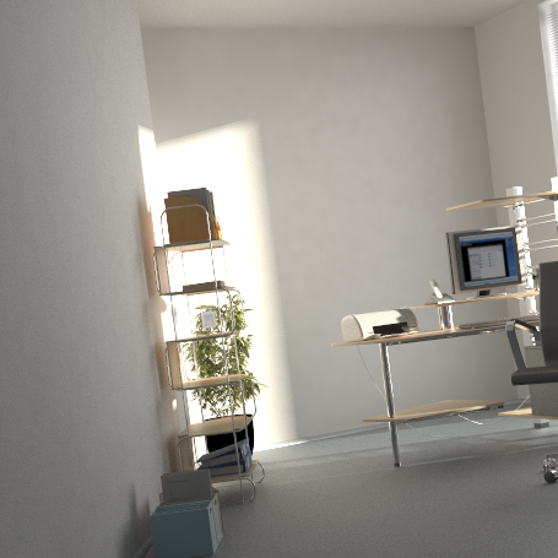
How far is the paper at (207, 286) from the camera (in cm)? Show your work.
Opposite edges: (181, 289), (226, 284)
True size: about 24.8 cm
Size in the image = sqrt((226 - 181)^2 + (289 - 284)^2) = 45 px
Focal length: about 1090 px
Depth = focal length * true size / size in the image = 1090 * 24.8 / 45 = 600.7 cm
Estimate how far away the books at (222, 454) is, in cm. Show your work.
Opposite edges: (199, 467), (249, 446)
True size: about 29.8 cm
Size in the image = sqrt((249 - 199)^2 + (467 - 446)^2) = 54 px
Depth = focal length * true size / size in the image = 1090 * 29.8 / 54 = 601.5 cm
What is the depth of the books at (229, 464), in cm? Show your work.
Opposite edges: (200, 467), (251, 460)
True size: about 28.5 cm
Size in the image = sqrt((251 - 200)^2 + (467 - 460)^2) = 51 px
Depth = focal length * true size / size in the image = 1090 * 28.5 / 51 = 609.1 cm
